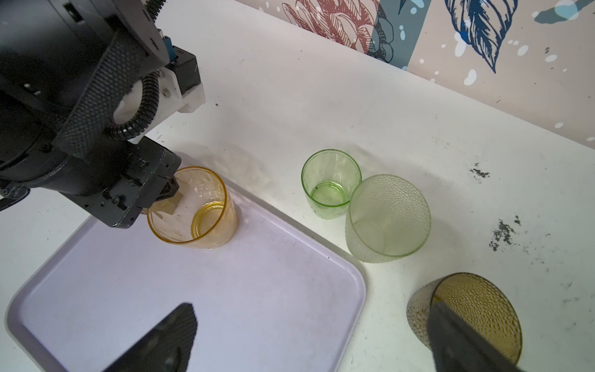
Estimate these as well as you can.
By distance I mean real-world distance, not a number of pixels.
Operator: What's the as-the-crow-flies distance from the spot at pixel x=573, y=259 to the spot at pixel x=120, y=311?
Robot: 0.596 meters or so.
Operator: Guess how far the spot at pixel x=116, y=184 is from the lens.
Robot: 0.192 meters or so.
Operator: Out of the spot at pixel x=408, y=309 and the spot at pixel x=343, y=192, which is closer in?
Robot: The spot at pixel x=408, y=309 is closer to the camera.
